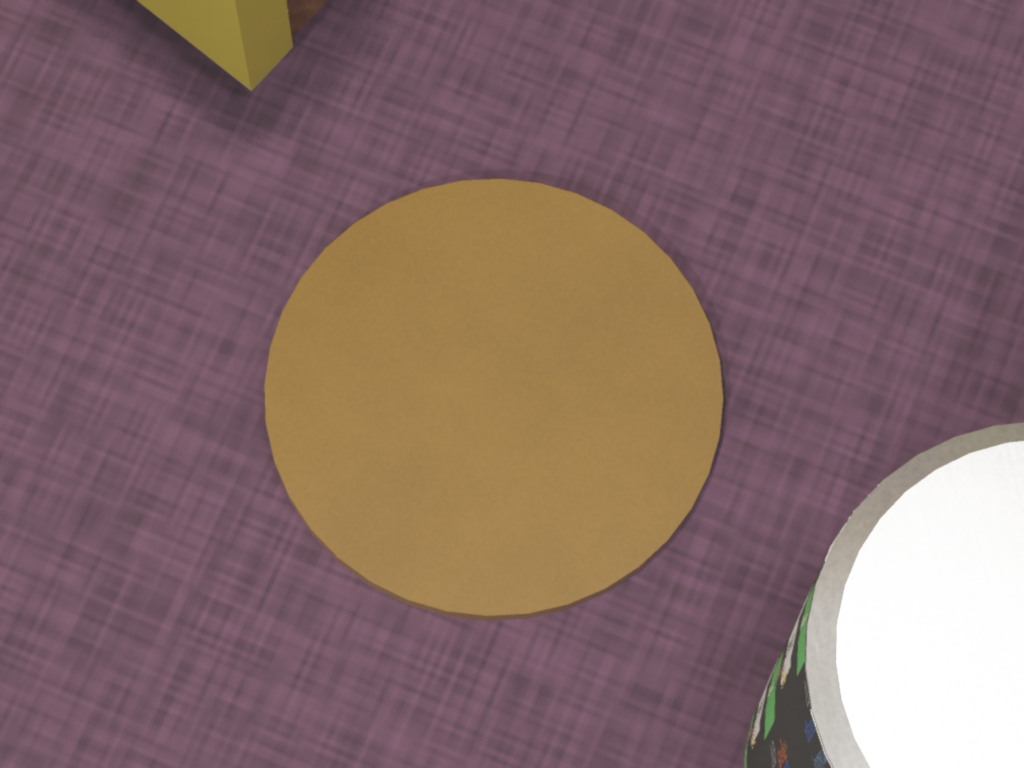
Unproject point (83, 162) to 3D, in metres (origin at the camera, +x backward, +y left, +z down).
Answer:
(-0.556, 0.083, -0.043)

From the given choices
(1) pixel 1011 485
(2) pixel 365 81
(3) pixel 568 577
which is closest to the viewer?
(1) pixel 1011 485

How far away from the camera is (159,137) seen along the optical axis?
558 millimetres

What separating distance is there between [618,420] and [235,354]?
0.243 feet

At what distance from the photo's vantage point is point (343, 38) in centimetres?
56.5

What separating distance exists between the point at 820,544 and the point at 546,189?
8.6 cm

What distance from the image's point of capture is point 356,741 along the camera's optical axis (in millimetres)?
522

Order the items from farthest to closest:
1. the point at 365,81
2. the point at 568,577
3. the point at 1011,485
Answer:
the point at 365,81 → the point at 568,577 → the point at 1011,485

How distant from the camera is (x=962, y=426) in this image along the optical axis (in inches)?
21.34

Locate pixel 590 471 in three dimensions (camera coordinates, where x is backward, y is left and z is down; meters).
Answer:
(-0.534, -0.015, 0.016)

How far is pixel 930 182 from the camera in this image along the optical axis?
557 mm

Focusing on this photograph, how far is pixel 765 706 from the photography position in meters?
0.48

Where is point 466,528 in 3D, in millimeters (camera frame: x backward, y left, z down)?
(-531, 8, 27)

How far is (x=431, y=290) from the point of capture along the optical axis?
0.55 m

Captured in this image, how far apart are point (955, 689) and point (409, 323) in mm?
163

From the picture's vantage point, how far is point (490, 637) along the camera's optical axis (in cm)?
52.8

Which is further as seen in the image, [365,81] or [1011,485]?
[365,81]

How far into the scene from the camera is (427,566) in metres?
0.53

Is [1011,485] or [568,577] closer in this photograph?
[1011,485]

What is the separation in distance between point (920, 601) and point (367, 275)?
0.16 m

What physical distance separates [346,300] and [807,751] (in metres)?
0.15
